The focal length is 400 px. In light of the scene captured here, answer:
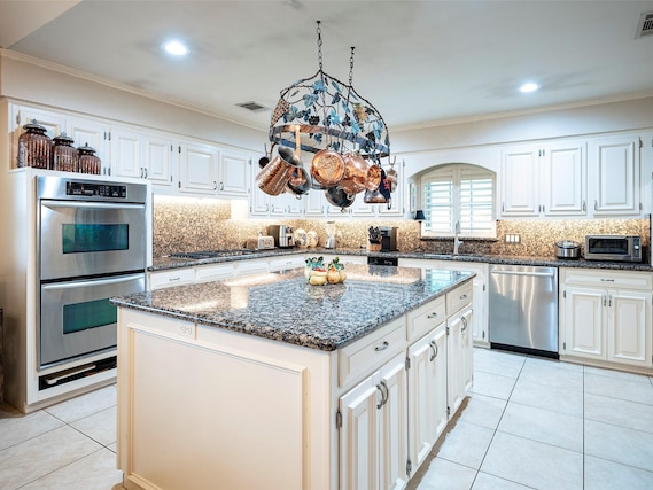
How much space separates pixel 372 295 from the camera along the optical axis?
2.19 m

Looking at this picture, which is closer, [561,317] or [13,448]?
[13,448]

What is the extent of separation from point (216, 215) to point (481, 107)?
340cm

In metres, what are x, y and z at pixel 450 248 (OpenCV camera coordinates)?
(1.60, 0.05, 5.12)

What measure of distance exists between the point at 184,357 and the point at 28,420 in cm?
188

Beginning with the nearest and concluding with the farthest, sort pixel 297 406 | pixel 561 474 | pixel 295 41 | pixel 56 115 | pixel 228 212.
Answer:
pixel 297 406 → pixel 561 474 → pixel 295 41 → pixel 56 115 → pixel 228 212

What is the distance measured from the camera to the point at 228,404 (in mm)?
1685

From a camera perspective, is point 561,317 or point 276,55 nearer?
point 276,55

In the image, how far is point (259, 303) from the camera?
2.00 m

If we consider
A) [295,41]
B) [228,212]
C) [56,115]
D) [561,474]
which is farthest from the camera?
[228,212]

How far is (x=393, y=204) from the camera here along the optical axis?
5354mm

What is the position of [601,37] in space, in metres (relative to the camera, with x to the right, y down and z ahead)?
(1.88, -1.41, 2.67)

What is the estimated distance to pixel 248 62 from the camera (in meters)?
3.16

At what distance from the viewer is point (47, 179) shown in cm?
292

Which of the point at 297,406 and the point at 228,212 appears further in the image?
the point at 228,212

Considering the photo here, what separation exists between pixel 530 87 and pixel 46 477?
4.59m

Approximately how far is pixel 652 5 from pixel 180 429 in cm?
343

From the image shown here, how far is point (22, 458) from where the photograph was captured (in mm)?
2387

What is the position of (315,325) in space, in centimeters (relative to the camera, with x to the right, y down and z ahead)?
(-4, 32, 158)

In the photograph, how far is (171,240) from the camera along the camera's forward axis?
15.4ft

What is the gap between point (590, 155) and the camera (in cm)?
401

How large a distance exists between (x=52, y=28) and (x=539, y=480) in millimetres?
4027

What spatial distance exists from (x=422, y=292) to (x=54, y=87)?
3328 mm
